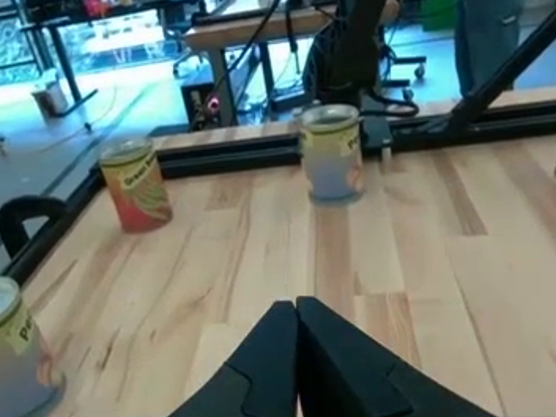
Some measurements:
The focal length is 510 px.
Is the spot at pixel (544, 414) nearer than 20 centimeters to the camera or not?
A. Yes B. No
B.
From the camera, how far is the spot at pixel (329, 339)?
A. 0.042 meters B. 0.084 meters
B.
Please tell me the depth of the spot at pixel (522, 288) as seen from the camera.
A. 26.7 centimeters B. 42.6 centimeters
B.
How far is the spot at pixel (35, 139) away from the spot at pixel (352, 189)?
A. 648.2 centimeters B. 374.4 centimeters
B.
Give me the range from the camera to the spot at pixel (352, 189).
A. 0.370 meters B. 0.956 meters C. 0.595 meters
C.
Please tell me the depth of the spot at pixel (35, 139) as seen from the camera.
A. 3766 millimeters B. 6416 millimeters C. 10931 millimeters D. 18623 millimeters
A.
